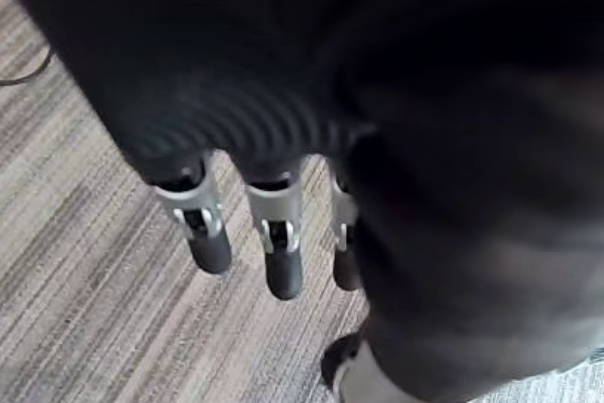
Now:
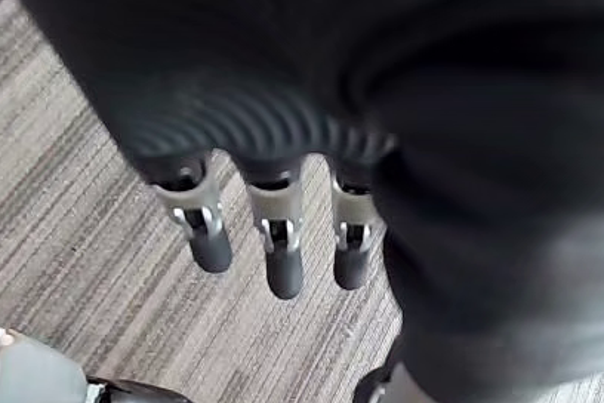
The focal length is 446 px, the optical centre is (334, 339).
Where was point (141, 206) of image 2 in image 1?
[130, 276]
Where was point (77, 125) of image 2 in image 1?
[68, 205]
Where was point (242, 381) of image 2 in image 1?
out of view
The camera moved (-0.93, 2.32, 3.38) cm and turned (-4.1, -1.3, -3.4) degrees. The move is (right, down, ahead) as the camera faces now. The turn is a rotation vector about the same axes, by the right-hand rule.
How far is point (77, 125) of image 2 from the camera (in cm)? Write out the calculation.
Same point in image 1: (68, 205)
Lens distortion: small
With the camera's turn undone = (68, 205) rotated by (4.1, 1.3, 3.4) degrees = (84, 156)
Parallax in y = 156 - 125 = 31 px
Pixels from centre = 156 - 339 = -183 px
Depth = (focal length · move down - pixels from centre · move ahead) / parallax = (446 · 2.32 - (-183) · 3.38) / 31 = (1034.72 - (-618.54)) / 31 = 1653.26 / 31 = 53.3 cm
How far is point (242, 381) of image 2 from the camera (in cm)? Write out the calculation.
Same point in image 1: out of view, so can't triangulate
Depth by eye ≈ 56.8 cm
